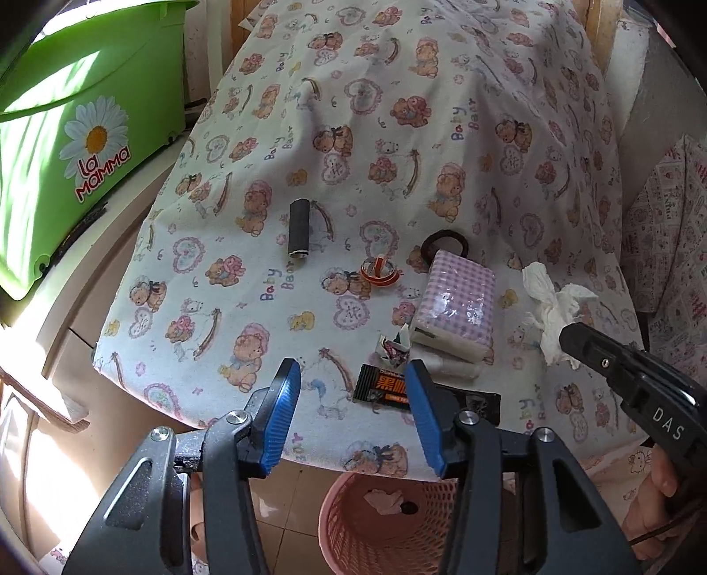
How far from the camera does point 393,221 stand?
0.226 meters

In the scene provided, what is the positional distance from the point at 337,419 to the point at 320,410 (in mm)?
12

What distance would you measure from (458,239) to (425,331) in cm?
9.2

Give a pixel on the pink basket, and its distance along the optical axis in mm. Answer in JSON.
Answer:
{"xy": [388, 527], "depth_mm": 392}

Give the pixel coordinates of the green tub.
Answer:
(87, 109)

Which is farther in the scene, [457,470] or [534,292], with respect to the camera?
[534,292]

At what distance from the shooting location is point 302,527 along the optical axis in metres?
0.387

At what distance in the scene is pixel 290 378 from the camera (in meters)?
0.107

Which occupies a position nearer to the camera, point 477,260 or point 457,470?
point 457,470

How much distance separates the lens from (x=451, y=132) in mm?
181

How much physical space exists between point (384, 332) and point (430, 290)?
0.139ft

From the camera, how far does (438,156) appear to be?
194 millimetres

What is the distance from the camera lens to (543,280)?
16.1 cm

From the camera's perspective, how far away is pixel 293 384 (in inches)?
4.28

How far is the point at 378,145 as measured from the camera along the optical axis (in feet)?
0.673

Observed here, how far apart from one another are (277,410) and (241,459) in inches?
1.04

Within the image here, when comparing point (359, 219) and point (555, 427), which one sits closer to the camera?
point (555, 427)

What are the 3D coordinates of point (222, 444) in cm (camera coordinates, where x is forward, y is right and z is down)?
(6.4, -3.8, 4.3)

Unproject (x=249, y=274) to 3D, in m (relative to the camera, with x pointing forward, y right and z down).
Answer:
(0.205, -0.082, -0.017)

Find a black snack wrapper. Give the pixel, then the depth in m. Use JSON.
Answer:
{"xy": [379, 389], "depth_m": 0.154}
